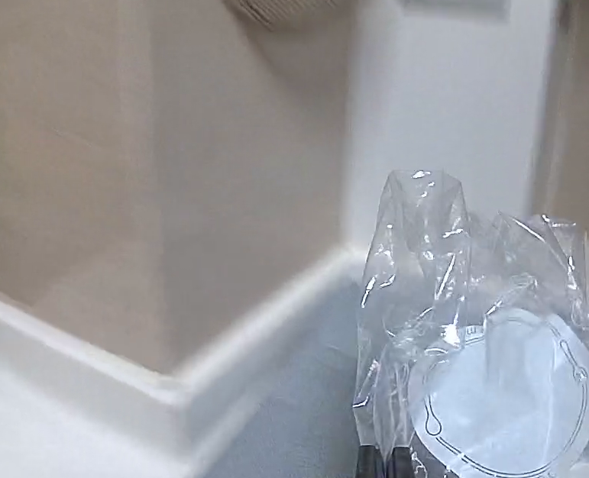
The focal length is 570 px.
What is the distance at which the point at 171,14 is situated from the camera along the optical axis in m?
0.26

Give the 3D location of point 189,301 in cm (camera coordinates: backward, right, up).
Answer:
(-32.1, -6.0, -3.4)

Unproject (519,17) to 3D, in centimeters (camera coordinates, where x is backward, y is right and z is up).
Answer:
(-36.3, 15.1, 16.3)

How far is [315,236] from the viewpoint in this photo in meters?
0.43

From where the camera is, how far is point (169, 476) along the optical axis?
11.86 inches

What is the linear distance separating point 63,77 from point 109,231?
0.09 m

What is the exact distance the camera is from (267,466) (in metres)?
0.29

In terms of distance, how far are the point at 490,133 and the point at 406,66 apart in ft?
0.27

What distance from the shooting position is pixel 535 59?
14.47 inches

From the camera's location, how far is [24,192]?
339 millimetres

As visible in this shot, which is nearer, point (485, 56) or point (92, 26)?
point (92, 26)

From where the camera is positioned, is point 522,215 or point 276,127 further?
point 522,215

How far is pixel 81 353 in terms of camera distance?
1.153ft

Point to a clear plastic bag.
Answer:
[475,347]

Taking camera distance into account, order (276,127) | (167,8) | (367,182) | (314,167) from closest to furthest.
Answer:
1. (167,8)
2. (276,127)
3. (314,167)
4. (367,182)

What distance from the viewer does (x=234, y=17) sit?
29.9cm

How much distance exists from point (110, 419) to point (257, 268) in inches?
5.51

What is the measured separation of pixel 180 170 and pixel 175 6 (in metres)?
0.09

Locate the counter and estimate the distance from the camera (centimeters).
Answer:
(16, 424), 34.8 centimeters
